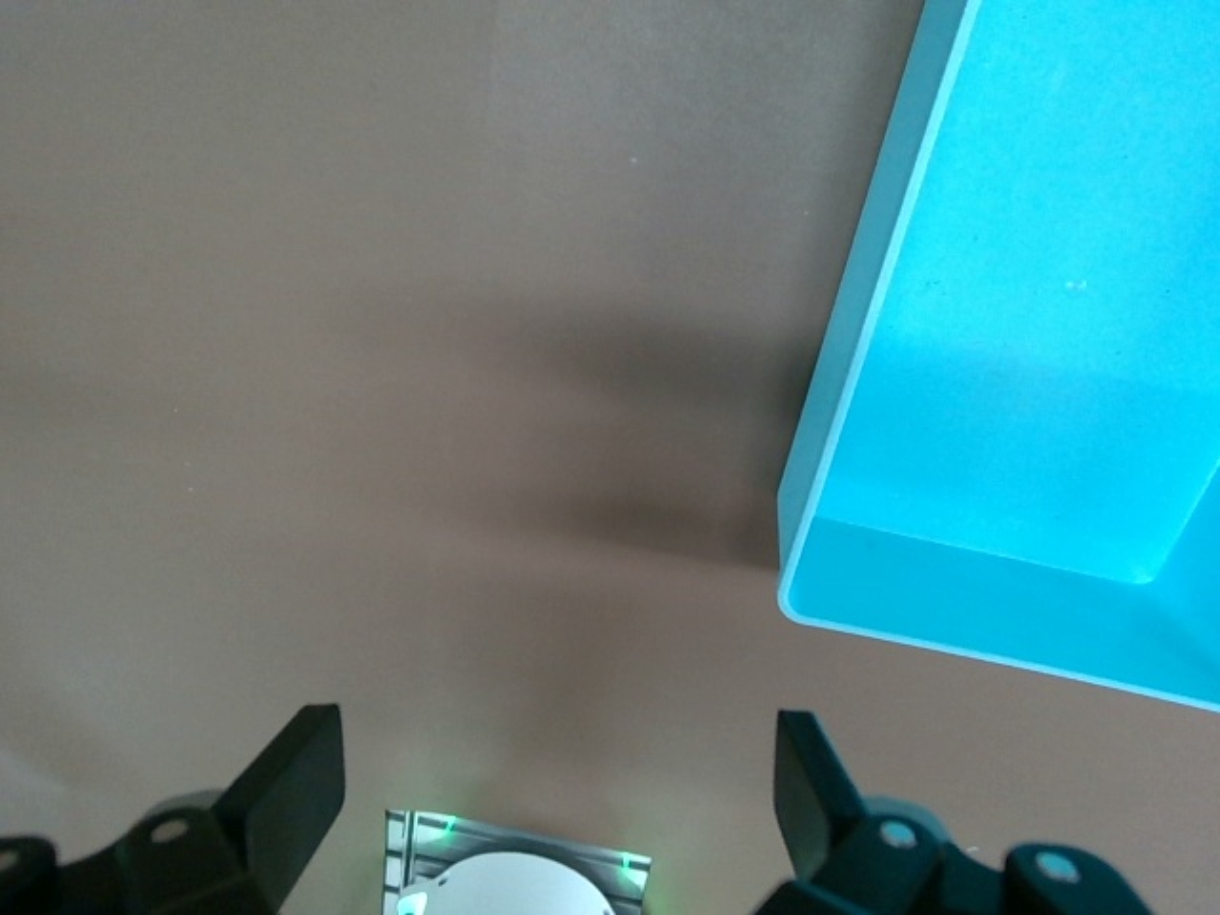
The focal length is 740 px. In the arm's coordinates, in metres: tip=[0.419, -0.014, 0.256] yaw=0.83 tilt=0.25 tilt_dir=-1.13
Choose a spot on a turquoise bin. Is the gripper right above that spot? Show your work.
Turquoise bin: at (1001, 490)
Spot straight below the gripper: (634, 410)
Error right in the picture ~ 0.202 m
Error up in the picture ~ -0.042 m
Picture right, in the arm's axes = (cos(yaw), sin(yaw)) = (cos(0.83), sin(0.83)) = (0.675, 0.738)
Picture up, in the arm's axes = (-sin(yaw), cos(yaw)) = (-0.738, 0.675)
Move = error right * picture right + error up * picture up = 0.202 * (0.675, 0.738) + (-0.042) * (-0.738, 0.675) = (0.167, 0.121) m
Target = tip + move = (0.419, -0.014) + (0.167, 0.121) = (0.586, 0.107) m
Distance to move = sqrt(0.167**2 + 0.121**2) = 0.206 m
Lined up (within 0.02 m)? 0.206 >= 0.02, so no
